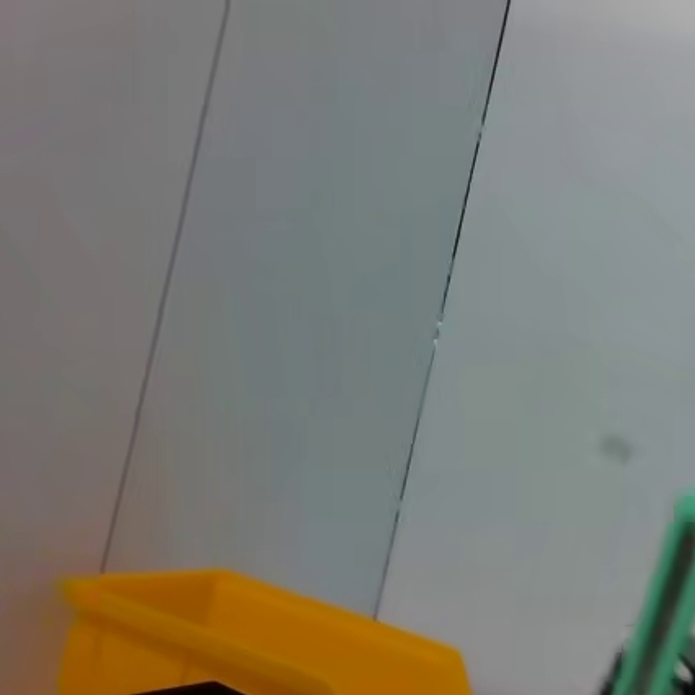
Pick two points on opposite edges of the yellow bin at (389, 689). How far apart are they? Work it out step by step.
Physical span ~ 22.5 cm
Opposite edges: (61, 677), (465, 677)
Span in pixels = 465 - 61 = 404 px
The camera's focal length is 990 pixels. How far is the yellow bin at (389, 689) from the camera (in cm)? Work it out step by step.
Depth = focal length * physical span / span in pixels = 990 * 22.5 / 404 = 55.1 cm
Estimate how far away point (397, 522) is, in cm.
99.9
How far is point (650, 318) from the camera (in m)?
0.93
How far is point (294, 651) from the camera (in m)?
0.63
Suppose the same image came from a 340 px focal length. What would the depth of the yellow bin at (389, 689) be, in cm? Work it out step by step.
Depth = focal length * physical span / span in pixels = 340 * 22.5 / 404 = 18.9 cm
